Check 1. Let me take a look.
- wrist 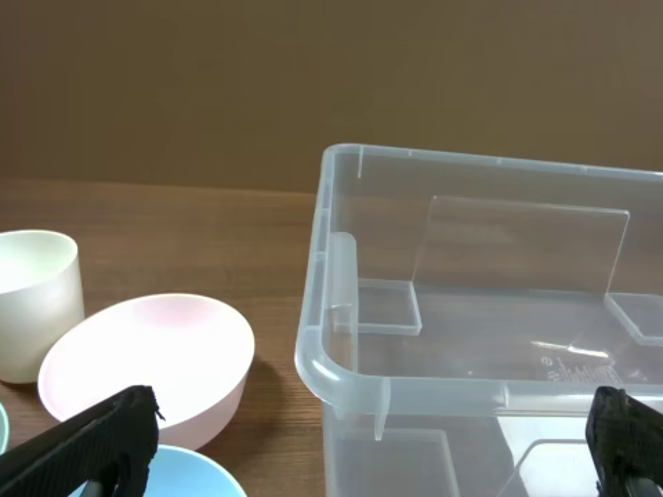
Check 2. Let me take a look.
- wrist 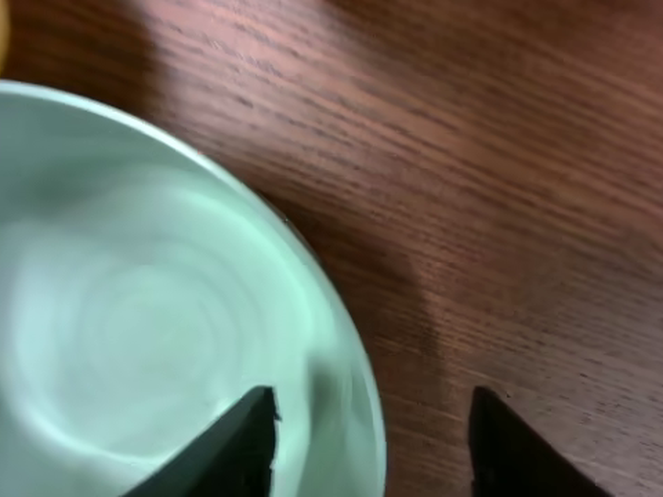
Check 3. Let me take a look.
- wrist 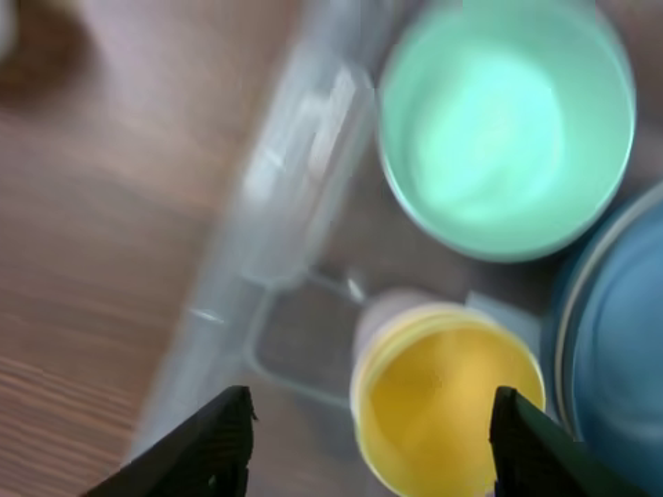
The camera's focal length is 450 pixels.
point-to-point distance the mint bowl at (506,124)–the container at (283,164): 0.13m
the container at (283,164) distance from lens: 0.27m
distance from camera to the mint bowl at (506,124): 0.24m
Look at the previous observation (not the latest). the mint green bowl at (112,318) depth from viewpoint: 0.12m
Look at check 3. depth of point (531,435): 0.07m
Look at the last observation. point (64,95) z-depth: 0.26m
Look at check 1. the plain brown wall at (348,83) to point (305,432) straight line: 0.41m
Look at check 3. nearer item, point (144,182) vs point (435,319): Point (435,319)
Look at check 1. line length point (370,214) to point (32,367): 0.27m
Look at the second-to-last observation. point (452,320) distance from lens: 0.12m
